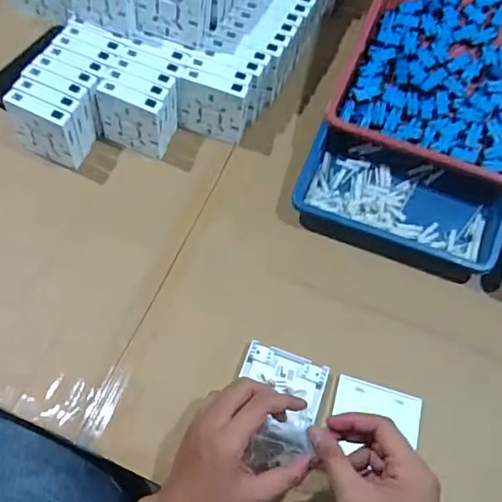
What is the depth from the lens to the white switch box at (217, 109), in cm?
65.9
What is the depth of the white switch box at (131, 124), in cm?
64.7
